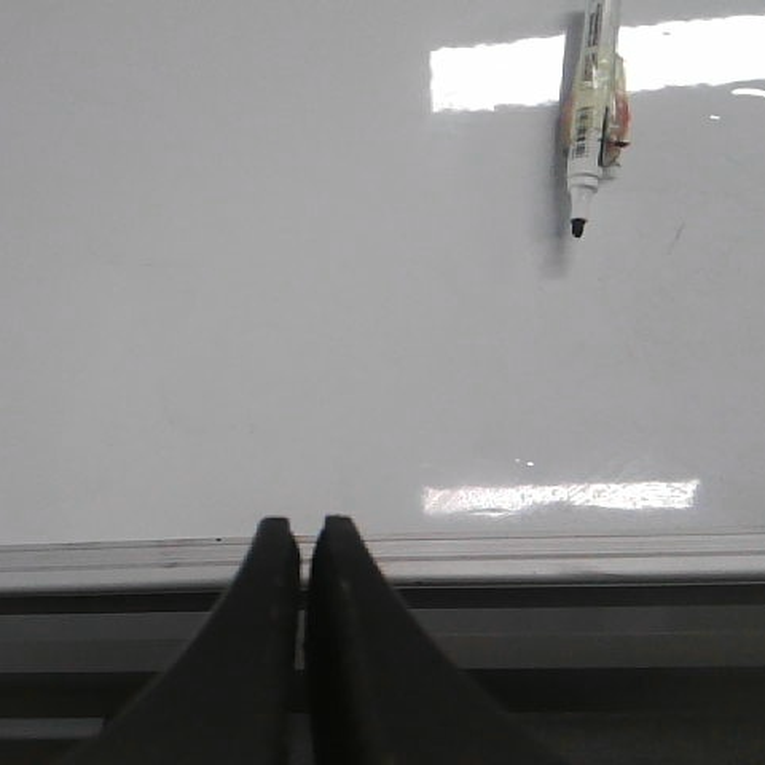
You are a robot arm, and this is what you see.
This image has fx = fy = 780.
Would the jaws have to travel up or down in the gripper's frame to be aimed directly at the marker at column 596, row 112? up
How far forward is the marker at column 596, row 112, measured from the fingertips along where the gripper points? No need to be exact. ~10 inches
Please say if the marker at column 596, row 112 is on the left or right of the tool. right
